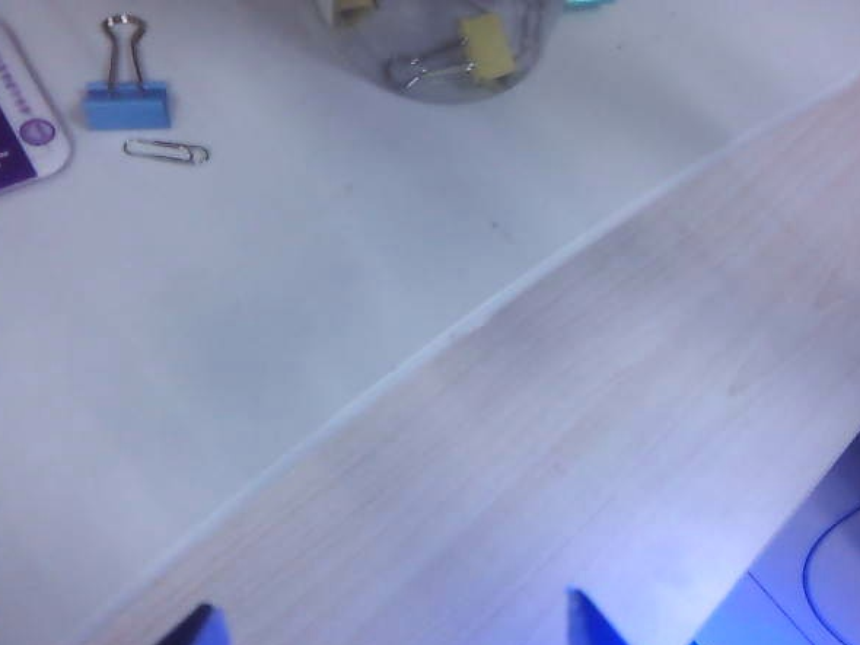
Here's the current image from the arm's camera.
Measured at the fingertips, my distance to the paper clip at x=169, y=152 is 19.6 cm.
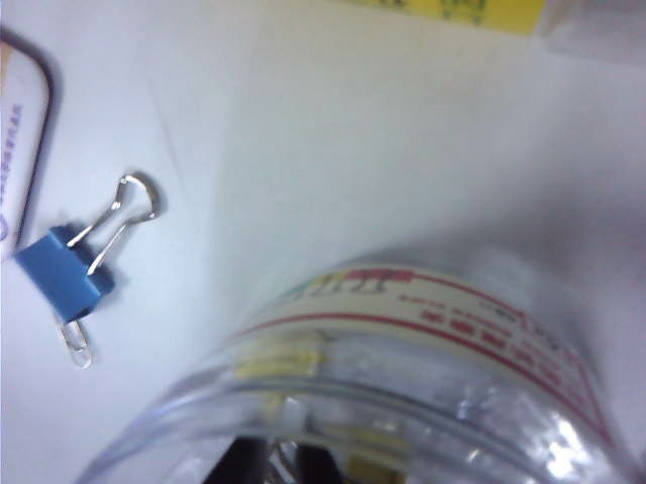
Measured at the fingertips, my distance to the blue clip at x=62, y=266 is 8.8 cm.
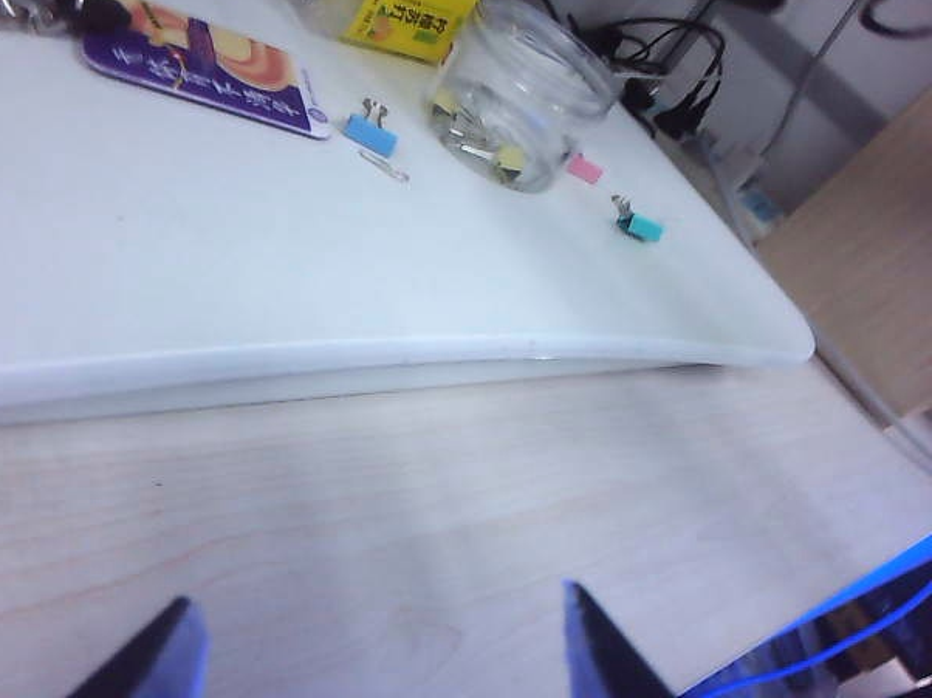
Measured at the fingertips, my distance to the blue clip at x=369, y=133 is 29.9 cm.
